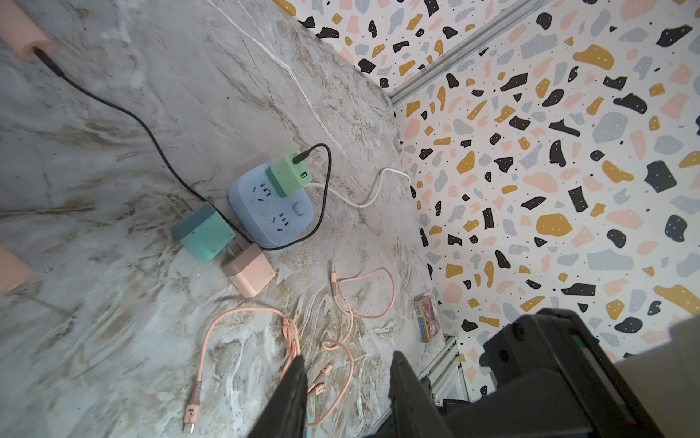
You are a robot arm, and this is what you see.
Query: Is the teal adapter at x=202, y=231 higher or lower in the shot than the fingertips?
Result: higher
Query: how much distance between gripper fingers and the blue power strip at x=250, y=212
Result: 232 mm
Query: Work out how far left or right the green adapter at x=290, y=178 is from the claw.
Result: left: 67 mm
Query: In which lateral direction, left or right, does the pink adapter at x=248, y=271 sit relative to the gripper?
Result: left
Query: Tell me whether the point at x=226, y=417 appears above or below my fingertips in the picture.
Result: below
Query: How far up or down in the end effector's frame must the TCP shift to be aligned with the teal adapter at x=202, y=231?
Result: down: 26 mm
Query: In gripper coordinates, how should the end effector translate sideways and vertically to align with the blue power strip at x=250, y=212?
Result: left: 112 mm and down: 28 mm
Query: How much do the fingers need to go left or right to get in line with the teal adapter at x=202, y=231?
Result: left: 143 mm
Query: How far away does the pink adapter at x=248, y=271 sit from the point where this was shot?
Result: 272 mm
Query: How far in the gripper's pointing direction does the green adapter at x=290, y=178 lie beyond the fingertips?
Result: 228 mm
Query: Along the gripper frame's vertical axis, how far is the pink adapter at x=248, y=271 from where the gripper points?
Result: down: 75 mm
